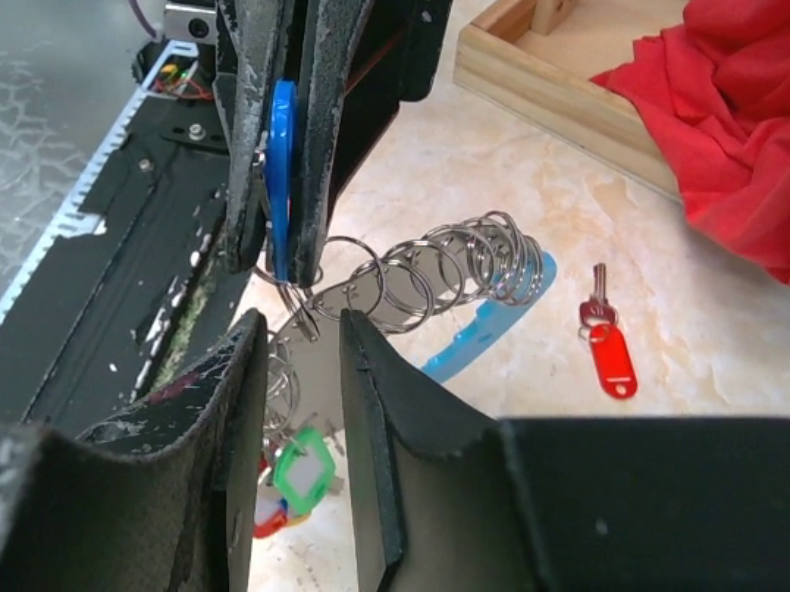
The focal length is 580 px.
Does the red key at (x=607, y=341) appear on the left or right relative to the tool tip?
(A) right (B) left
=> A
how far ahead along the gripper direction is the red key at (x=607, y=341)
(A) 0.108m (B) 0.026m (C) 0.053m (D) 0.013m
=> A
